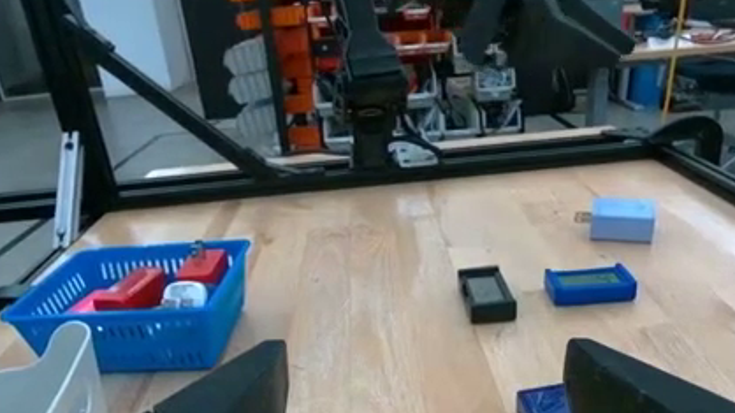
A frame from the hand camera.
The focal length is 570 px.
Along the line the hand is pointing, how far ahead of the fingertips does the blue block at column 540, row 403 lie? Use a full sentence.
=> The approach-axis offset between the TCP and the blue block at column 540, row 403 is 0.171 m.
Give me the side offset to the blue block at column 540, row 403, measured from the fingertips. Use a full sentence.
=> Relative to the jaws, the side-to-side position of the blue block at column 540, row 403 is 0.083 m right.
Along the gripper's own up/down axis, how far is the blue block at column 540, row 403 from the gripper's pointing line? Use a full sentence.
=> Relative to where the jaws point in the wrist view, the blue block at column 540, row 403 is 0.128 m down.
